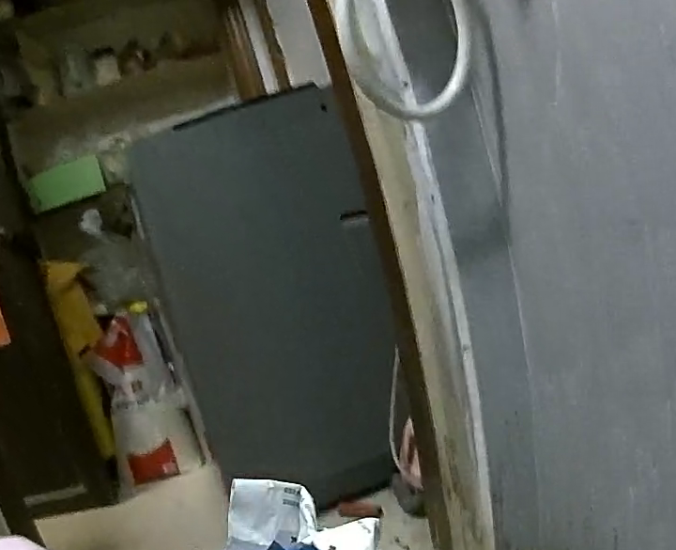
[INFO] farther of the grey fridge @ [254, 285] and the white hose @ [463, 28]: grey fridge
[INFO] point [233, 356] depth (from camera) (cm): 108
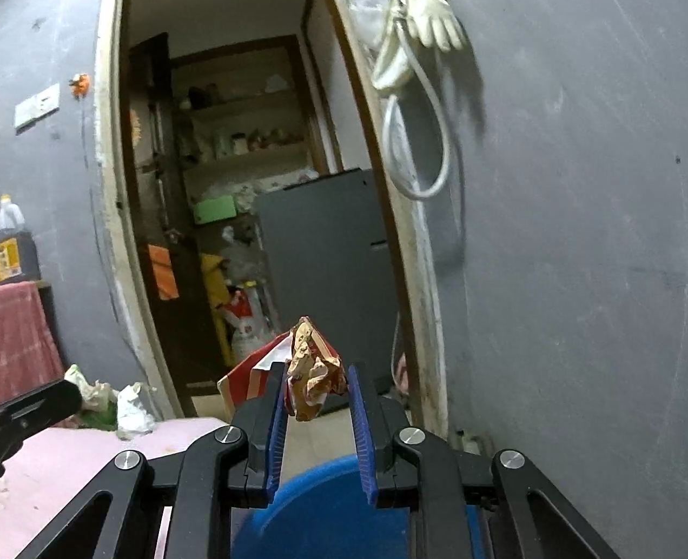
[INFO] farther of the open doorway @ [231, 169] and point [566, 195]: open doorway @ [231, 169]
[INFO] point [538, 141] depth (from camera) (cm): 48
